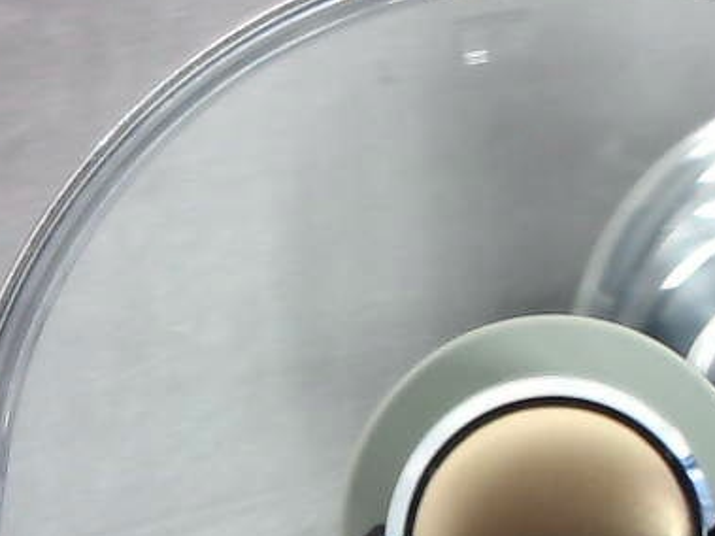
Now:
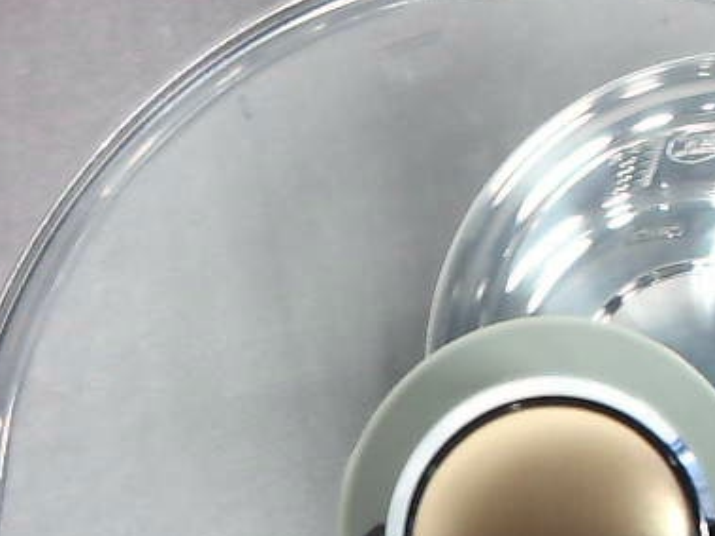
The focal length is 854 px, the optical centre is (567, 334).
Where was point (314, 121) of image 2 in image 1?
[449, 95]
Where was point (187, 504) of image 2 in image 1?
[292, 455]
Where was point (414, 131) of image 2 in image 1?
[547, 115]
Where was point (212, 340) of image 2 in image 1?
[331, 298]
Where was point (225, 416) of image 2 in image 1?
[336, 373]
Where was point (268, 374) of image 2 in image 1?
[382, 338]
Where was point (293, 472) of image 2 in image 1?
hidden
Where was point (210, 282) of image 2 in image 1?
[335, 241]
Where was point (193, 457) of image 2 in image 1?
[302, 410]
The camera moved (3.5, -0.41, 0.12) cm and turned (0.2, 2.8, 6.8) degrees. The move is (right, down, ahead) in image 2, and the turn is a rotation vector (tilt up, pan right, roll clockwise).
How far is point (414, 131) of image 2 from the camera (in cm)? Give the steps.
In image 1: (547, 115)
Lens distortion: small
Without the rotation = (547, 115) rotated by (-0.2, -2.8, -6.8) degrees = (480, 124)
Disparity in x = 480 - 414 = 66 px
Pixels from centre = 480 - 567 = -87 px
Depth = (focal length * move right - pixels from centre * move ahead) / disparity = (854 * 3.5 - (-87) * 0.12) / 66 = (2989 - (-10.44)) / 66 = 2999.44 / 66 = 45.4 cm
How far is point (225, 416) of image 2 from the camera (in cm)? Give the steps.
In image 1: (336, 373)
Lens distortion: small
Without the rotation = (336, 373) rotated by (-0.2, -2.8, -6.8) degrees = (297, 407)
Disparity in x = 297 - 225 = 72 px
Pixels from centre = 297 - 567 = -270 px
Depth = (focal length * move right - pixels from centre * move ahead) / disparity = (854 * 3.5 - (-270) * 0.12) / 72 = (2989 - (-32.4)) / 72 = 3021.4 / 72 = 42.0 cm
